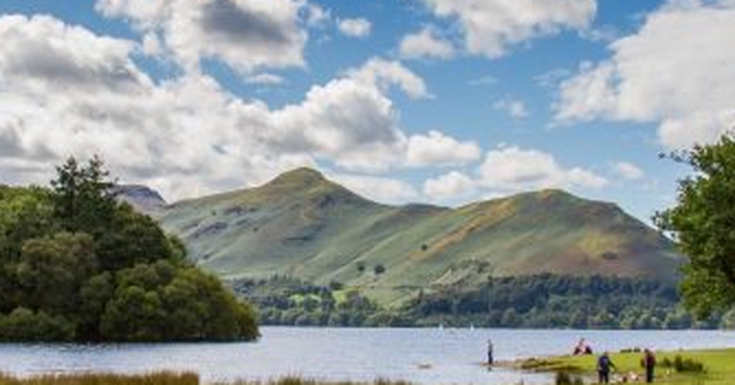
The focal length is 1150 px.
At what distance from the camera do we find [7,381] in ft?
73.9

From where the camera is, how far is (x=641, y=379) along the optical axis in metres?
54.7

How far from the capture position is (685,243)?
4063 centimetres

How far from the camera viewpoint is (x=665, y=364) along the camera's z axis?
205 ft

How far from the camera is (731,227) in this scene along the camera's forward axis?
131ft

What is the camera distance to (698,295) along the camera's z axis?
4162cm

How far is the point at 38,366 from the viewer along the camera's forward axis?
59428 mm

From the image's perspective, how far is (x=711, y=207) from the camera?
39552 millimetres

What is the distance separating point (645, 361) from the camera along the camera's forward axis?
5004cm
